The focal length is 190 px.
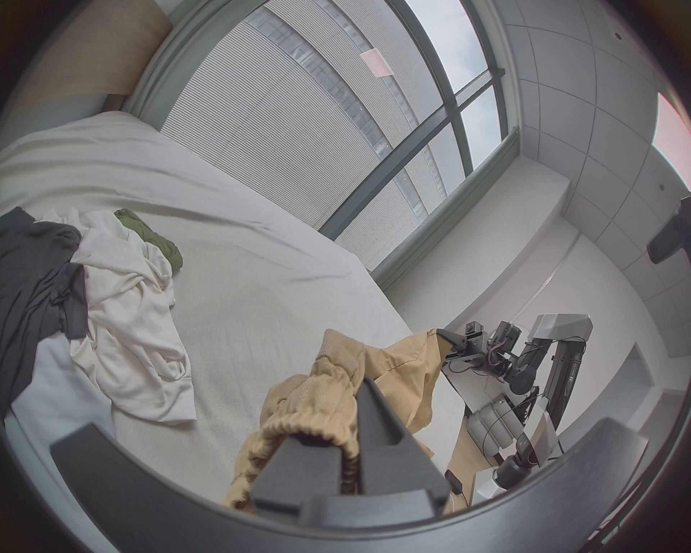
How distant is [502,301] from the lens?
6.735 ft

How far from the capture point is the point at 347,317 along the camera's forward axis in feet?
2.136

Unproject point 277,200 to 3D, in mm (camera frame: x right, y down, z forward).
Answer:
(-483, -543, 1231)

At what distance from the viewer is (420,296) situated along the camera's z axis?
2.059m

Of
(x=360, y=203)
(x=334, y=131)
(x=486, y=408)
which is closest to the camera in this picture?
(x=334, y=131)

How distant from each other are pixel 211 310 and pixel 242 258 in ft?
0.665

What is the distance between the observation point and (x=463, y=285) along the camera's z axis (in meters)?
1.828

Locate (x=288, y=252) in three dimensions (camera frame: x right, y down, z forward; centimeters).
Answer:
(-21.3, -8.9, 68.2)

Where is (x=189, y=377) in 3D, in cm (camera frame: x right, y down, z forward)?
(-19.9, 12.8, 17.6)

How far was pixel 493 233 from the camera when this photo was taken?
1.742 meters

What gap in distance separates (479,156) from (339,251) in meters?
2.049

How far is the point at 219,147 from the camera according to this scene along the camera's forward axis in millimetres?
810

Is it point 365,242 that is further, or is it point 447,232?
point 447,232

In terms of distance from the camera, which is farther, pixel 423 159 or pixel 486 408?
pixel 486 408

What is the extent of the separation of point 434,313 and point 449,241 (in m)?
0.856

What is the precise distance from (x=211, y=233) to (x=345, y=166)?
3.919 ft

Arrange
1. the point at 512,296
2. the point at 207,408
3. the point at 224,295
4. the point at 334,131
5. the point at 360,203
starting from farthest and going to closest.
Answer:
the point at 512,296
the point at 360,203
the point at 334,131
the point at 224,295
the point at 207,408

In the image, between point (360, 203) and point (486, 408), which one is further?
point (486, 408)

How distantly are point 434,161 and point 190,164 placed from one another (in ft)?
6.039

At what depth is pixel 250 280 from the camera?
1.371 ft

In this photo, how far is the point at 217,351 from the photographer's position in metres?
0.242

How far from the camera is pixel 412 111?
3.792ft

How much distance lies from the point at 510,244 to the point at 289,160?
7.452 feet
